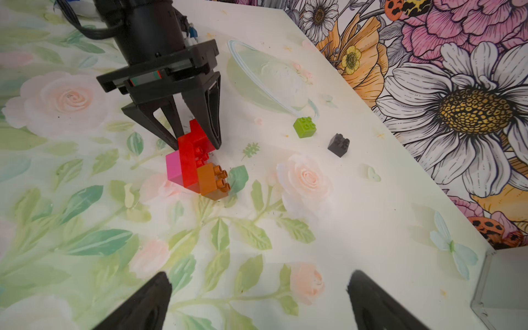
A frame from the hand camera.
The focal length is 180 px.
**How far are you from the pink brick at pixel (x=175, y=176)? Measure from the fingertips.**
6.0in

**Say how the jaws should travel, in their own frame, to arrive at the lime-green brick at pixel (x=303, y=125).**
Right by 3.2in, then up by 0.2in, then forward by 11.4in

